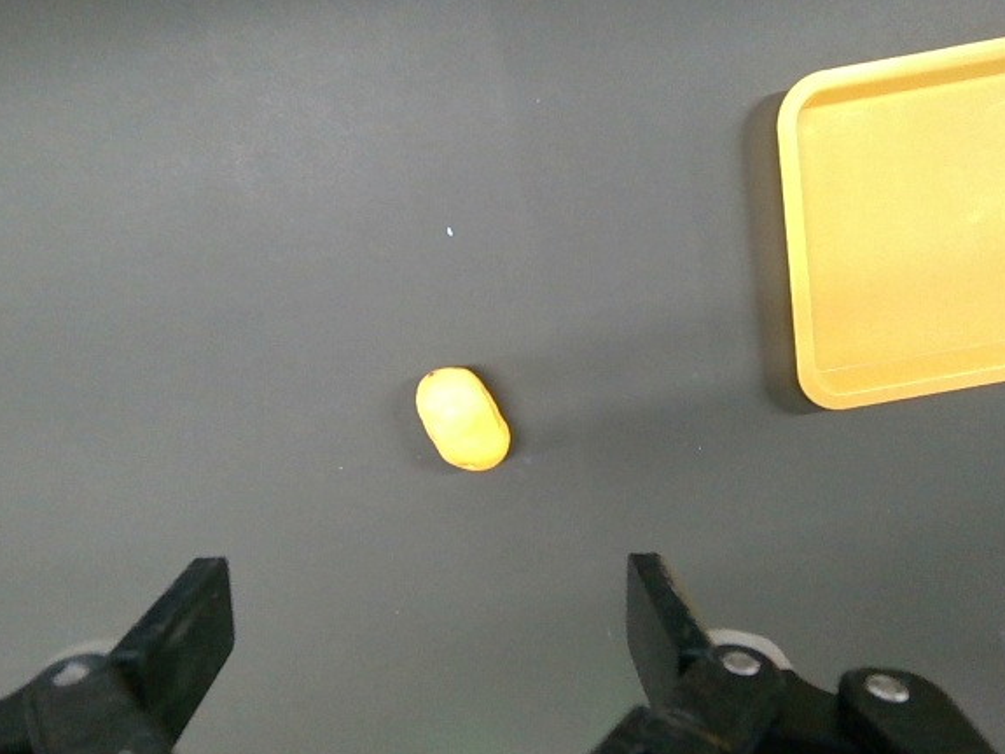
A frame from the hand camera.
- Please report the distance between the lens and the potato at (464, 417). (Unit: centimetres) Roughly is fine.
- Looks like 52cm.
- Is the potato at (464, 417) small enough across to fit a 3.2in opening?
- yes
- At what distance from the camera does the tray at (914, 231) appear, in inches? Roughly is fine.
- Depth: 21in.
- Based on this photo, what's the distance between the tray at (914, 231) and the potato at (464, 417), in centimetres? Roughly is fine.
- They're about 39cm apart.
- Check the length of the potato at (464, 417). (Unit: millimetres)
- Somewhere around 91mm.
